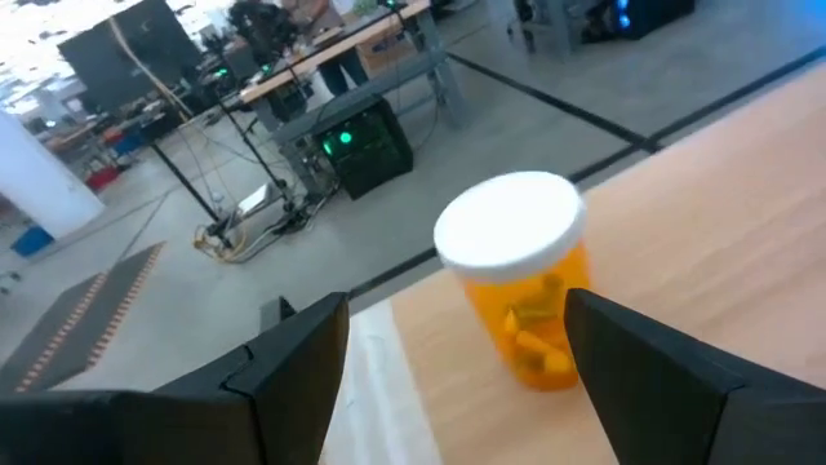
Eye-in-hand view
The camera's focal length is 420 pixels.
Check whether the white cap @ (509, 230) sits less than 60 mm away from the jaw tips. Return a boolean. true
